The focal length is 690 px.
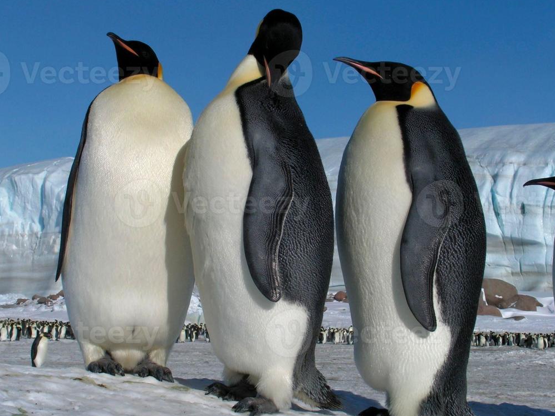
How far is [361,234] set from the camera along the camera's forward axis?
316 centimetres

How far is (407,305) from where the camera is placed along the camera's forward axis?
299 cm

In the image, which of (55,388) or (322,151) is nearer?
(55,388)

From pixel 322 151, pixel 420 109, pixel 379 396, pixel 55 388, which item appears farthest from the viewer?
pixel 322 151

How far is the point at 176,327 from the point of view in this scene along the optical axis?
3.50 metres

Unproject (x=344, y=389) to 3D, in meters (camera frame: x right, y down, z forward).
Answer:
(0.47, 1.27, 4.84)

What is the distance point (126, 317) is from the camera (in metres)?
3.34

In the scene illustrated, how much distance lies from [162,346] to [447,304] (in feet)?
4.73

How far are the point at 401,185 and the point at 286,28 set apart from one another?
2.98 feet

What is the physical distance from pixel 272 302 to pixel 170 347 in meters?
0.89

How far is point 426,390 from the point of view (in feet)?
9.72

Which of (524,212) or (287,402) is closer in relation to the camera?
(287,402)

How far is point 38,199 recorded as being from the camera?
29769 millimetres

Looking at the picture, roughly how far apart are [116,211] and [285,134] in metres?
0.90

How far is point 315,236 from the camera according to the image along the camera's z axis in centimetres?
310

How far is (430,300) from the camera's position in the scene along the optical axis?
9.56 ft

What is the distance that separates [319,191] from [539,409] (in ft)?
7.34

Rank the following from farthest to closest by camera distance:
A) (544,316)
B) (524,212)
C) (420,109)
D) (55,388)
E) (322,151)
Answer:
(322,151) → (524,212) → (544,316) → (420,109) → (55,388)

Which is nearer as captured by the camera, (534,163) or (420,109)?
(420,109)

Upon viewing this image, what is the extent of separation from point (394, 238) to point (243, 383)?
3.08 feet

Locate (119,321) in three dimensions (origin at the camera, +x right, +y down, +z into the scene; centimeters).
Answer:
(-76, 55, 334)

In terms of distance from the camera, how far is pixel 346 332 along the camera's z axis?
1402cm

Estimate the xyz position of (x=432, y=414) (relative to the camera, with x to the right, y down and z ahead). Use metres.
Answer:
(0.67, 0.89, 2.97)
